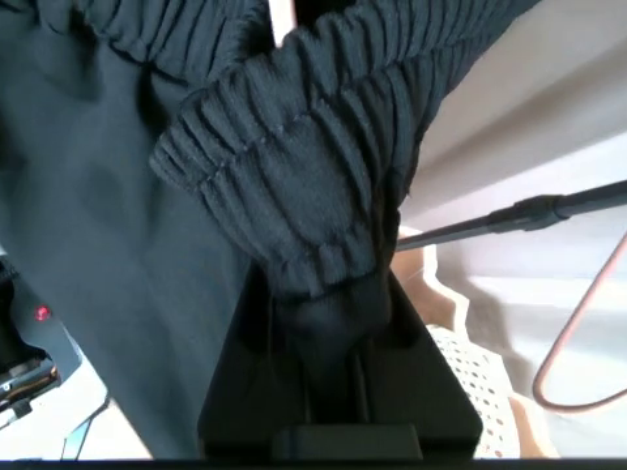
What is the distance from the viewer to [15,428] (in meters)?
0.737

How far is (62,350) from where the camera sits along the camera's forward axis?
804mm

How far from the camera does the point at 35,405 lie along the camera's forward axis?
0.765 m

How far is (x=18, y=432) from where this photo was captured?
0.737m

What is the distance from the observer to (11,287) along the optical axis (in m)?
0.801
